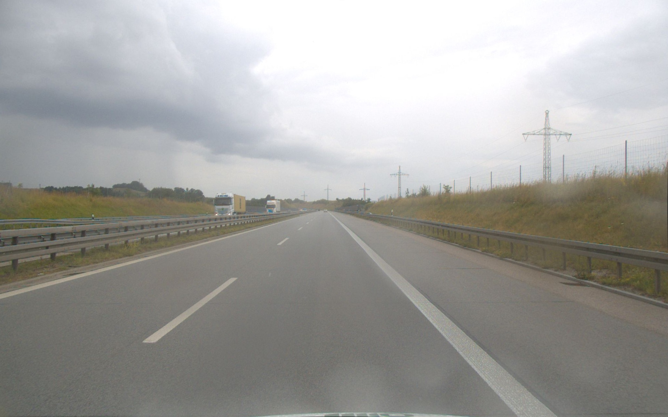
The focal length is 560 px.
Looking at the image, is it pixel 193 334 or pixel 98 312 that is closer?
pixel 193 334

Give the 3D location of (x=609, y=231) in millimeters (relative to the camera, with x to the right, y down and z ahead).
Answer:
(7573, 704, 15784)

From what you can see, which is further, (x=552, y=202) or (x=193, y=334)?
(x=552, y=202)

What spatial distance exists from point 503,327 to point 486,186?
3051cm

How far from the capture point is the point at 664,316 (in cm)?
845

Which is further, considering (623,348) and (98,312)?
(98,312)

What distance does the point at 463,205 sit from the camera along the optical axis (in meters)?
37.2

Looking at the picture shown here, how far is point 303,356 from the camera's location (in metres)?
5.93

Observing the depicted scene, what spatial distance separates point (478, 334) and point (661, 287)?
203 inches

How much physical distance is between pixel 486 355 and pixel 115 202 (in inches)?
2846

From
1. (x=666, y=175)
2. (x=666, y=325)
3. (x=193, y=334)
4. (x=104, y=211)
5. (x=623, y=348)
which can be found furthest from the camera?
(x=104, y=211)

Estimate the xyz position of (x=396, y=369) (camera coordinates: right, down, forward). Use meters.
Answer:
(0.56, 1.53, 5.47)

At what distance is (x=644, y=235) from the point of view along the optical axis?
1408cm

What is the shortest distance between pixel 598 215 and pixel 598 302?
8995 millimetres

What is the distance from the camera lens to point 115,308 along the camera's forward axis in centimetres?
866

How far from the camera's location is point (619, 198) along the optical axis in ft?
59.2

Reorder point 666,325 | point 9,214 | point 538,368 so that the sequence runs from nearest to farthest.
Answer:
point 538,368
point 666,325
point 9,214

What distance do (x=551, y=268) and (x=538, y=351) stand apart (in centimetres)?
930

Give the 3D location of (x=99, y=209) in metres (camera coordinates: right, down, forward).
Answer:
(-27.34, 0.49, 64.08)

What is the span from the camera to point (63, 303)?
9311 millimetres

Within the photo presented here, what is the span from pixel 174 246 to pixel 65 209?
3767 cm

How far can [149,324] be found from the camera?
24.8ft

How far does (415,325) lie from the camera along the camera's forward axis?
7.54 meters
